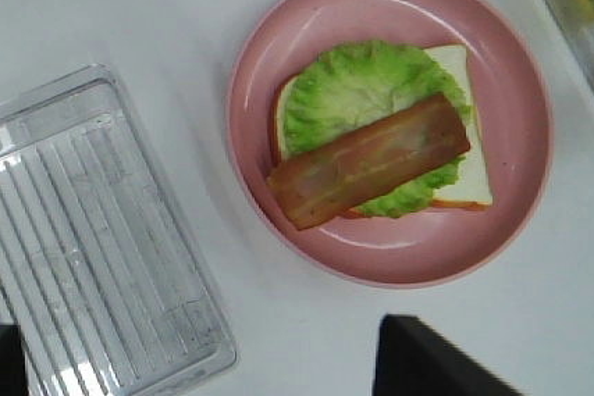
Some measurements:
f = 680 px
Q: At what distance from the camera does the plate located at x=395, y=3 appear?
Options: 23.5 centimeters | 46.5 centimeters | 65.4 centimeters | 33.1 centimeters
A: 46.5 centimeters
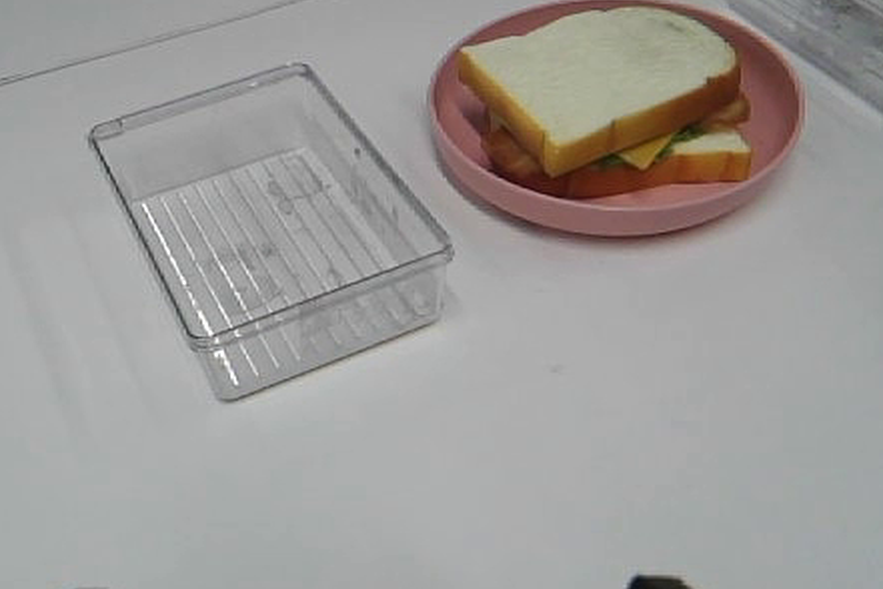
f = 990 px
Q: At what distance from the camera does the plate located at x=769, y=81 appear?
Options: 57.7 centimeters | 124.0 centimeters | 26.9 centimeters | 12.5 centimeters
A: 57.7 centimeters
